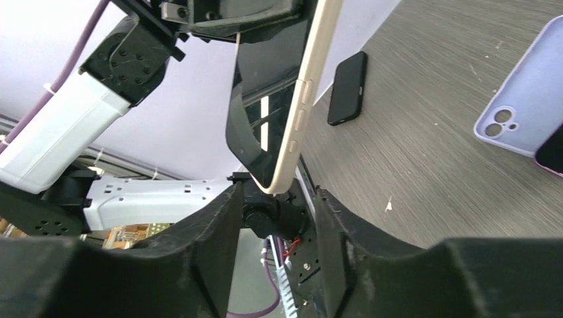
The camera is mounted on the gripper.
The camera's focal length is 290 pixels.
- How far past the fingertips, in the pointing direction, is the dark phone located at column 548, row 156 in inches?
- 3.5 inches.
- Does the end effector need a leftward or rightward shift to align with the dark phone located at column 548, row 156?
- That's right.
